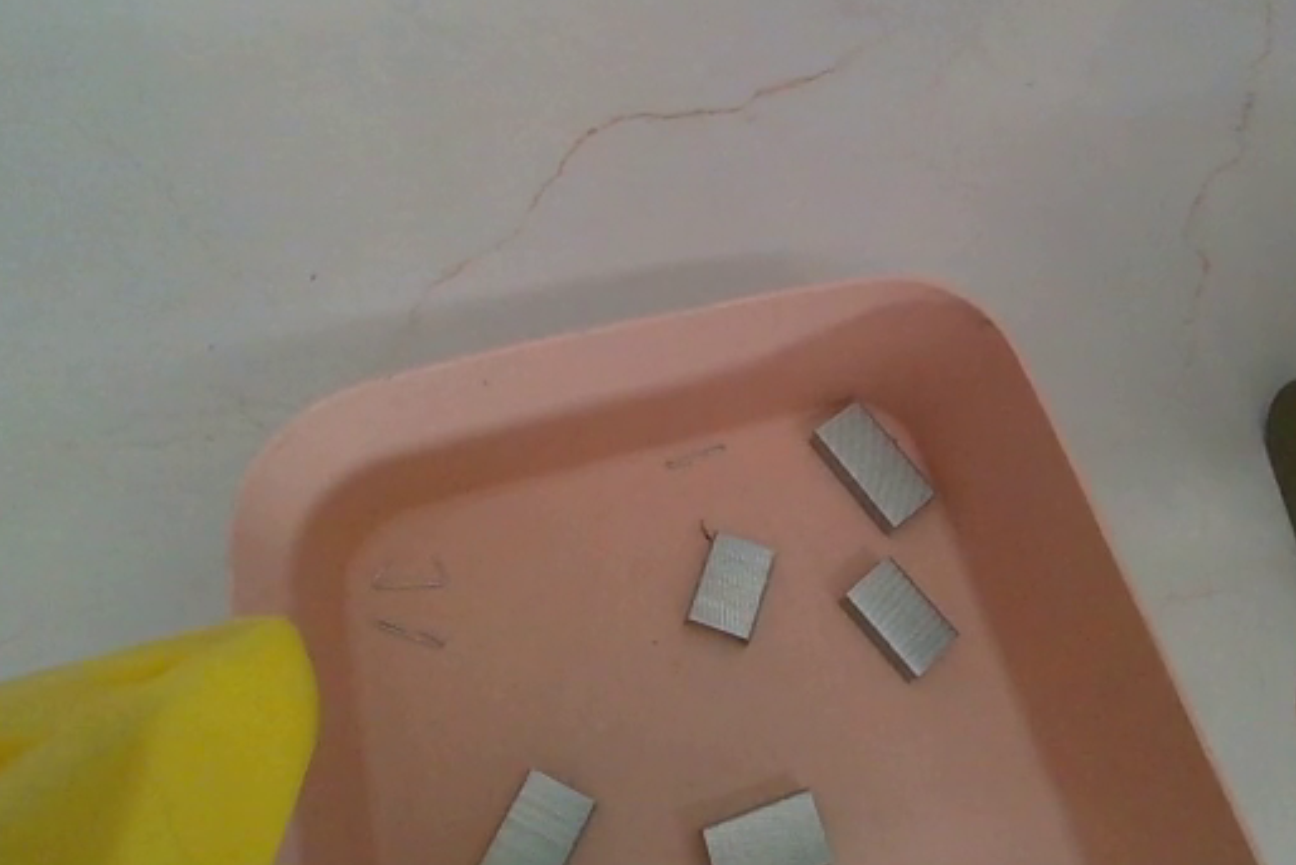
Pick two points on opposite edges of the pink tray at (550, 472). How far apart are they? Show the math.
Real size ≈ 14.0 cm
Edge pixels: (235, 592), (1128, 592)
Size in the image = 1128 - 235 = 893 px
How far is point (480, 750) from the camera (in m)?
0.169
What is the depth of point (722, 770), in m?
0.174
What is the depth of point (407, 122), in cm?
23.1
